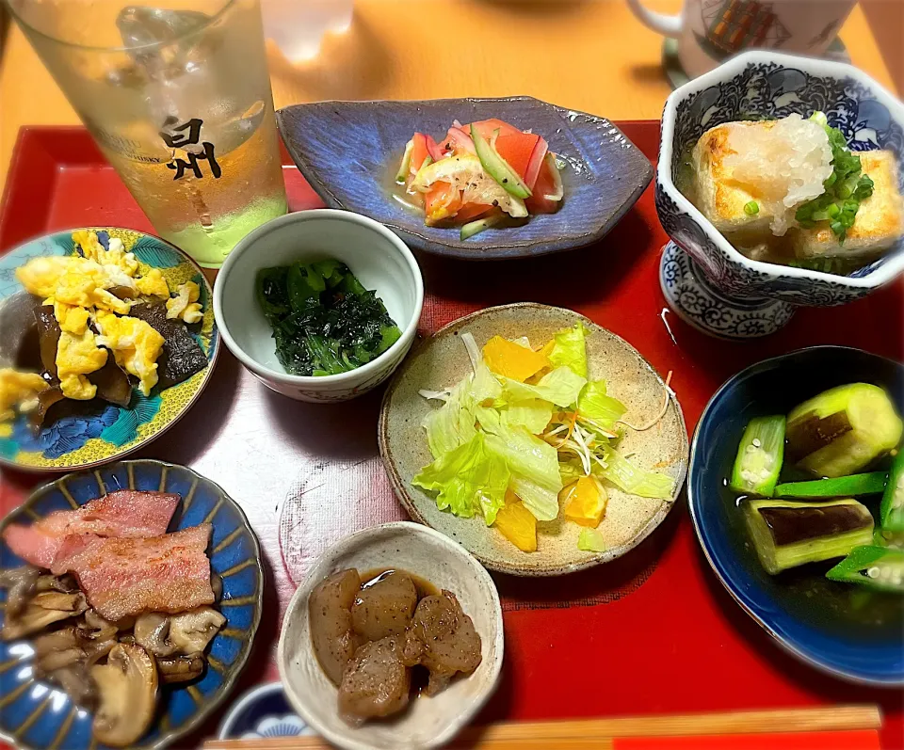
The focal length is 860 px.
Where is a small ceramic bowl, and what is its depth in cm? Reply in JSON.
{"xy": [317, 245], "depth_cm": 35.3}
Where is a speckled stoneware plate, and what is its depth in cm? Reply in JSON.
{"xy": [386, 127], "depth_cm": 41.4}
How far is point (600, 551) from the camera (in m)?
0.311
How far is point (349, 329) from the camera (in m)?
0.336
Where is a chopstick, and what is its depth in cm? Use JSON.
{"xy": [614, 728], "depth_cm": 29.4}
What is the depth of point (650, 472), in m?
0.332
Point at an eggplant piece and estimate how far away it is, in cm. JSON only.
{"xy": [805, 531], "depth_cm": 30.8}
